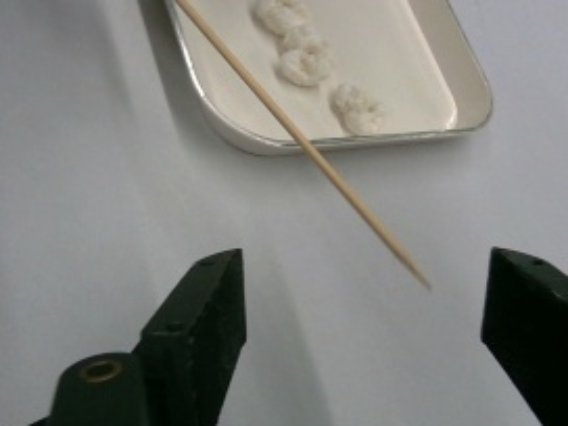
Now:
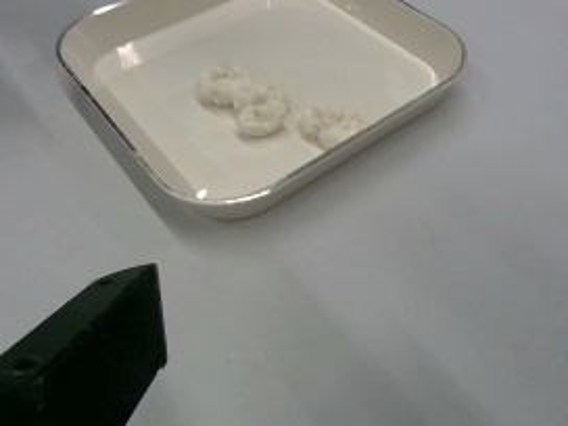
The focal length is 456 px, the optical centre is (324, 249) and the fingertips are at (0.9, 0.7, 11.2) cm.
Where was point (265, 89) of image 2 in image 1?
[320, 42]
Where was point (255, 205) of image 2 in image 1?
[268, 149]
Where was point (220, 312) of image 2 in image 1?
[196, 230]
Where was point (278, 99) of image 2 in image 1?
[328, 59]
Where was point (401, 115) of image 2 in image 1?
[419, 138]
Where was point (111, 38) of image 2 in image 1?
out of view
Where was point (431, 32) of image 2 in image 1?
[472, 76]
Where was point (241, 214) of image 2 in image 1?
[249, 148]
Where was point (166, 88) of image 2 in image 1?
out of view
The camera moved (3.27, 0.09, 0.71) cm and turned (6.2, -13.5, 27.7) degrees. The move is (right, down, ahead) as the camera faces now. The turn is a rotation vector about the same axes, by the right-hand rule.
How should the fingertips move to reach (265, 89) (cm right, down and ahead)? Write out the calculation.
Same point in image 1: (320, 42)
Lens distortion: small
Corrected for the turn = (320, 42) rotated by (-6.2, 13.5, -27.7) degrees = (341, 96)
Shift in x = 341 - 265 = 76 px
Pixels from centre = 341 - 324 = 17 px
Depth = (focal length * move right - pixels from centre * move ahead) / shift = (456 * 3.27 - 17 * 0.71) / 76 = (1491.12 - 12.07) / 76 = 1479.05 / 76 = 19.5 cm
Right of the camera = (x - centre x) * depth / focal length = (265 - 324) * 19.5 / 456 = -2.5 cm
Down from the camera = (y - centre y) * depth / focal length = (89 - 249) * 19.5 / 456 = -6.8 cm
From the fingertips = (right, down, depth) - fingertips = (-2.5, -6.8, 19.5) - (0.9, 0.7, 11.2) = (-3.4, -7.5, 8.3) cm
Is that point where the fingertips would close? no
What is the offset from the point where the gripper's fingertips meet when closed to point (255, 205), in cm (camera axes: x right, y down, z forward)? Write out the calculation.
Same point in image 1: (268, 149)
Lens distortion: small
Corrected for the turn = (268, 149) rotated by (-6.2, 13.5, -27.7) degrees = (344, 210)
Shift in x = 344 - 255 = 89 px
Pixels from centre = 344 - 324 = 20 px
Depth = (focal length * move right - pixels from centre * move ahead) / shift = (456 * 3.27 - 20 * 0.71) / 89 = (1491.12 - 14.2) / 89 = 1476.92 / 89 = 16.6 cm
Right of the camera = (x - centre x) * depth / focal length = (255 - 324) * 16.6 / 456 = -2.5 cm
Down from the camera = (y - centre y) * depth / focal length = (205 - 249) * 16.6 / 456 = -1.6 cm
From the fingertips = (right, down, depth) - fingertips = (-2.5, -1.6, 16.6) - (0.9, 0.7, 11.2) = (-3.4, -2.3, 5.4) cm
Is that point where the fingertips would close? no
